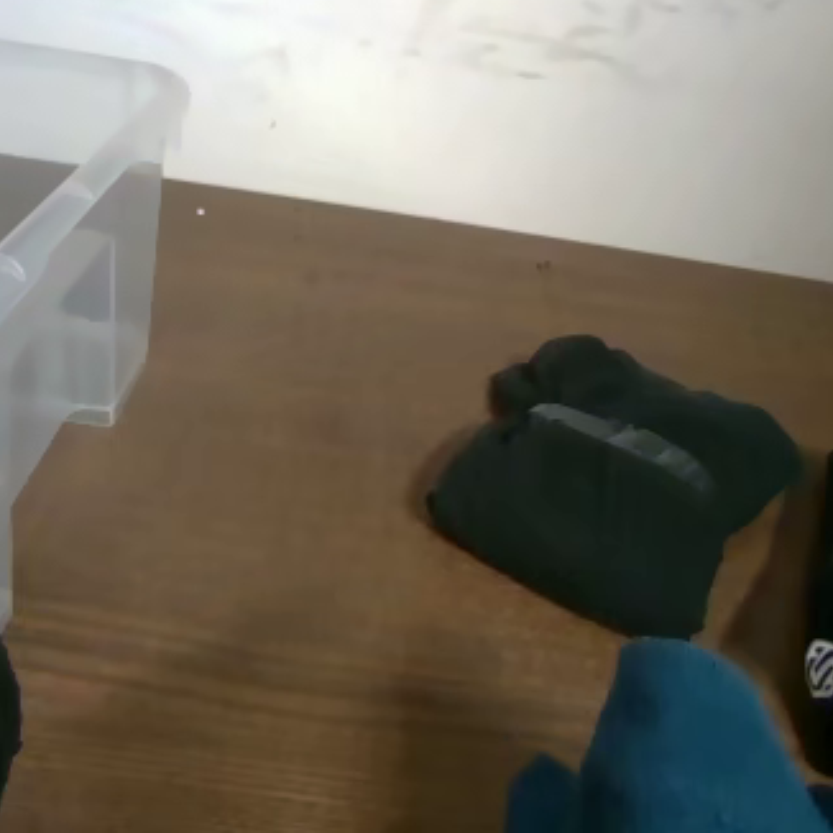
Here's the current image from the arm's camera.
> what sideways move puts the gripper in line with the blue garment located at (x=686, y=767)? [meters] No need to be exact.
0.05 m right
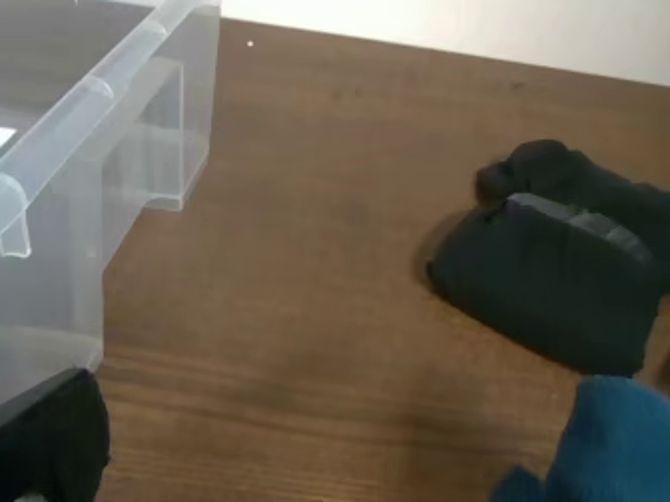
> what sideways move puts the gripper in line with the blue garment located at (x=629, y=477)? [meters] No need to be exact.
0.05 m right
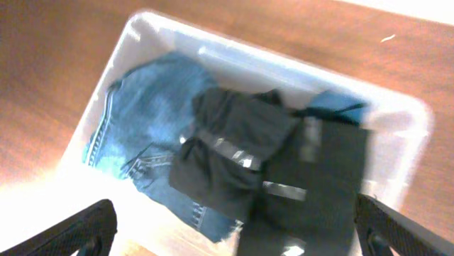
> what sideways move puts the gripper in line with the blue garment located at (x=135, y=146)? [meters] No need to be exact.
0.13 m left
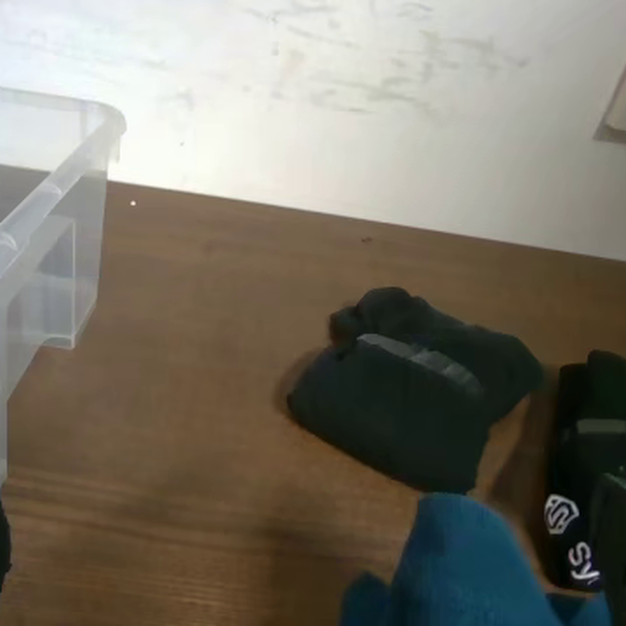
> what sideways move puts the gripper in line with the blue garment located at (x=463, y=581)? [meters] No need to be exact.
0.05 m right
